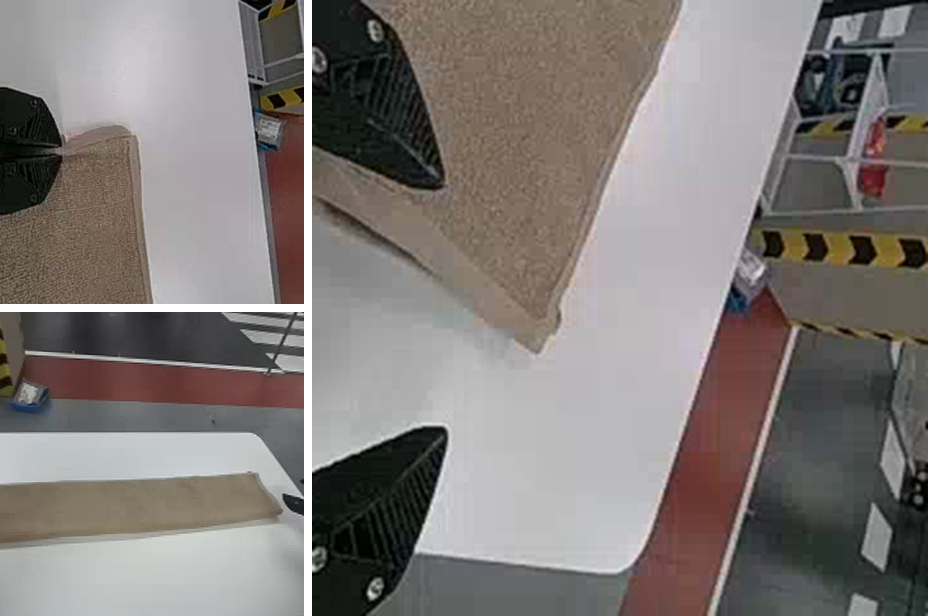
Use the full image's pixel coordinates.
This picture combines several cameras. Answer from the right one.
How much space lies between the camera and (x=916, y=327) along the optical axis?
245.8 centimetres

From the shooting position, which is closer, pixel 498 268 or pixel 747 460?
pixel 498 268

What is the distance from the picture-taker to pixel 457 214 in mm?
260

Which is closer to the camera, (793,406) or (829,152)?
(829,152)

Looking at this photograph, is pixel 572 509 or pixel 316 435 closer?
pixel 316 435

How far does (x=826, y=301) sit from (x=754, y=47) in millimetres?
2248

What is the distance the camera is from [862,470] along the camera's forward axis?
511.1cm

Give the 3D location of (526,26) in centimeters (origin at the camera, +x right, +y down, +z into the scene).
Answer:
(-4.7, -14.1, 28.1)

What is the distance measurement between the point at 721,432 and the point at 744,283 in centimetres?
74.1

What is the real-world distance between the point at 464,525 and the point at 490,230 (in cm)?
15.6

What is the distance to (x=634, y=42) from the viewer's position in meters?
0.352

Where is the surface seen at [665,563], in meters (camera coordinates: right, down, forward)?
(0.185, 1.035, 2.247)

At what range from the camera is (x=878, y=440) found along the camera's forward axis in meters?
5.578

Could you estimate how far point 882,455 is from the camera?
5855mm

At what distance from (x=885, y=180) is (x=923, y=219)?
0.257 meters

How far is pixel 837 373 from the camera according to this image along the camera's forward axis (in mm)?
3993

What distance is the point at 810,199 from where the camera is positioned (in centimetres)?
233.5
